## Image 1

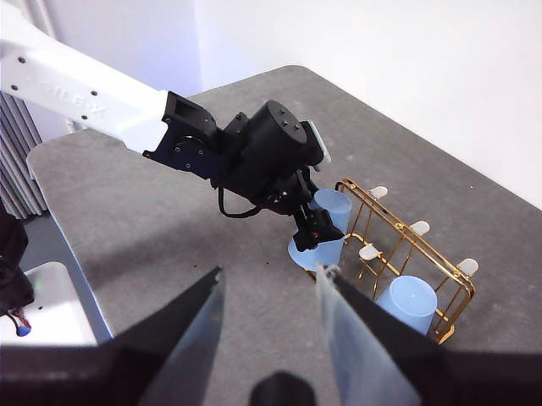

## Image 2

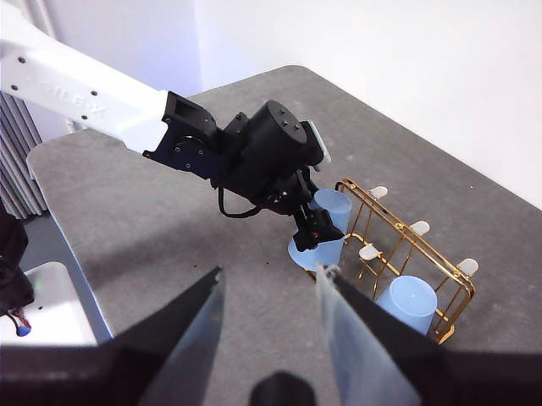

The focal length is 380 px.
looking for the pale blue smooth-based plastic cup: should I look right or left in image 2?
right
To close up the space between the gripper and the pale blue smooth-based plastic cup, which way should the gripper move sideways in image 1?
right
